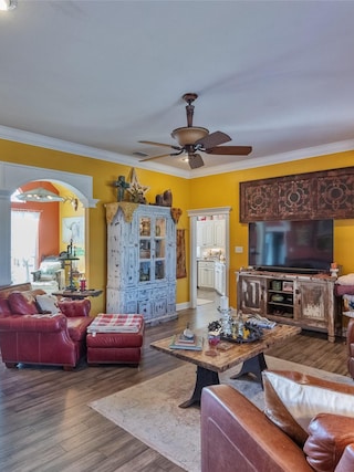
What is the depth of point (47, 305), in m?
3.98
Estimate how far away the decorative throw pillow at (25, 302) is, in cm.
376.8
